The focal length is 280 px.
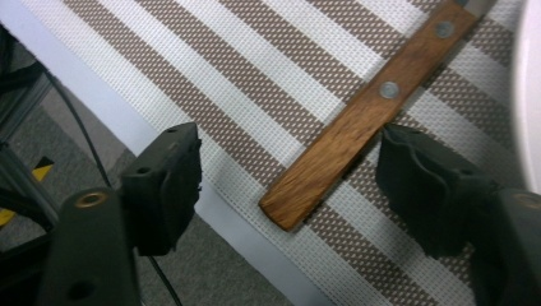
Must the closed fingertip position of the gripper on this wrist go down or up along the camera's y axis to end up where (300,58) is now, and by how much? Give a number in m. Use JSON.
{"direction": "up", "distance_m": 0.044}

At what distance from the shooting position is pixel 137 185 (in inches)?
2.77

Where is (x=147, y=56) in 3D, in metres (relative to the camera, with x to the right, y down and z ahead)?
(-0.052, -0.041, 0.118)

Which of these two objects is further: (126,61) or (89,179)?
(89,179)

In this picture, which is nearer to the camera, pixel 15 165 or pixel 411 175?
pixel 411 175

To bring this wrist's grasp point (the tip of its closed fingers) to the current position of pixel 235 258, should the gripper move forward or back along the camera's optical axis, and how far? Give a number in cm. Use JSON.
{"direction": "forward", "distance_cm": 67.1}

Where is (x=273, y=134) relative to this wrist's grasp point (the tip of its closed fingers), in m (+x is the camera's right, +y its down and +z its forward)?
(-0.009, -0.014, -0.004)

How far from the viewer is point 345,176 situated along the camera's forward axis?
105 millimetres

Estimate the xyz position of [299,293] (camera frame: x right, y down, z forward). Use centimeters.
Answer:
(1.1, 5.4, 10.4)

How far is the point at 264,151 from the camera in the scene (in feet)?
0.35

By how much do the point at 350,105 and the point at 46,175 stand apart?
1100 mm

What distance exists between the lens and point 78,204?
68mm

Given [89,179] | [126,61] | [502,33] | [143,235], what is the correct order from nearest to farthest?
[143,235] < [502,33] < [126,61] < [89,179]

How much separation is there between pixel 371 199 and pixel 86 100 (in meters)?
0.13

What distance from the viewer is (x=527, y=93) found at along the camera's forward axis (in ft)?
0.21

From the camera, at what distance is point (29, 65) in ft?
3.02

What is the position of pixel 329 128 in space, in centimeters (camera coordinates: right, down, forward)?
(2.2, -0.9, 10.3)

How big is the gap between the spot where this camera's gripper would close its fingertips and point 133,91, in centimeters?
7.7

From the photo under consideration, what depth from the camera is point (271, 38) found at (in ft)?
0.36

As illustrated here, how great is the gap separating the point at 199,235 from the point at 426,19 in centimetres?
80.3

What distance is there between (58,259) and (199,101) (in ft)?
0.24

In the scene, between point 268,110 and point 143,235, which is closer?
point 143,235

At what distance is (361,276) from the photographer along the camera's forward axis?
0.331 ft

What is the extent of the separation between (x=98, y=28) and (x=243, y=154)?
8.9cm

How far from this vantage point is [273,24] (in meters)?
0.11

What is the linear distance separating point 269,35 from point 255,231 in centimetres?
7.8

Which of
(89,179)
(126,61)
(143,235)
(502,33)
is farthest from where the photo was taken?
(89,179)
